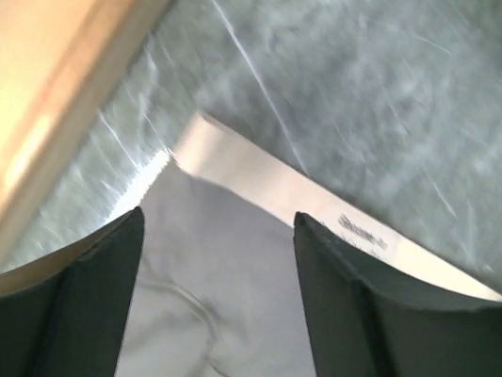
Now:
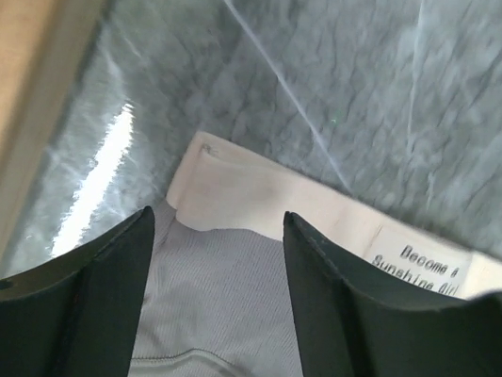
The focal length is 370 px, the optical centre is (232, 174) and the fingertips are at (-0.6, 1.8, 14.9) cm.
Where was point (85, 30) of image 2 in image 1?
[138, 38]
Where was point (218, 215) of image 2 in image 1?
[210, 174]
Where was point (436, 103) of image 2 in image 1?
[371, 115]
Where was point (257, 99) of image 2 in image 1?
[243, 96]
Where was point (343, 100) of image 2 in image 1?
[303, 105]
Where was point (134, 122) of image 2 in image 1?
[159, 101]
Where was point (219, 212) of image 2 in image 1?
[211, 172]
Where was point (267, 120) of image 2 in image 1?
[249, 111]
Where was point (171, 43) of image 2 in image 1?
[191, 53]
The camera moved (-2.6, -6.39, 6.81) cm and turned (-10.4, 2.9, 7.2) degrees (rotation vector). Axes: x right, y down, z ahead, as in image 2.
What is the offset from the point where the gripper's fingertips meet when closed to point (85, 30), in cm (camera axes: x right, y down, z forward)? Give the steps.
Match in image 1: (138, 38)
Lens distortion: small
With the camera's turn undone = (138, 38) rotated by (10.4, -2.9, -7.2) degrees = (86, -31)
Parallax in y = -31 - 30 = -61 px
Pixels from centre = -31 - 174 = -205 px
Depth = (focal length * move down - pixels from centre * move ahead) / parallax = (370 * (-6.39) - (-205) * 6.81) / (-61) = (-2364.3 - (-1396.05)) / (-61) = -968.25 / (-61) = 15.9 cm
Right of the camera = (x - centre x) * depth / focal length = (85 - 232) * 15.9 / 370 = -6.3 cm
Down from the camera = (y - centre y) * depth / focal length = (30 - 174) * 15.9 / 370 = -6.2 cm
Offset = (right, down, depth) - fingertips = (-6.3, -6.2, 15.9) - (-0.6, 1.8, 14.9) = (-5.7, -8.0, 1.0) cm
If I closed now, would that point be between the fingertips? no
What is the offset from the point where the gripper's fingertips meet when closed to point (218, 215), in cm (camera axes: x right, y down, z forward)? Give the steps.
Match in image 1: (210, 174)
Lens distortion: small
With the camera's turn undone = (210, 174) rotated by (10.4, -2.9, -7.2) degrees = (187, 110)
Parallax in y = 110 - 215 = -105 px
Pixels from centre = 110 - 174 = -64 px
Depth = (focal length * move down - pixels from centre * move ahead) / parallax = (370 * (-6.39) - (-64) * 6.81) / (-105) = (-2364.3 - (-435.84)) / (-105) = -1928.46 / (-105) = 18.4 cm
Right of the camera = (x - centre x) * depth / focal length = (218 - 232) * 18.4 / 370 = -0.7 cm
Down from the camera = (y - centre y) * depth / focal length = (215 - 174) * 18.4 / 370 = 2.0 cm
Offset = (right, down, depth) - fingertips = (-0.7, 2.0, 18.4) - (-0.6, 1.8, 14.9) = (-0.1, 0.2, 3.5) cm
If I closed now, would that point be between the fingertips? no
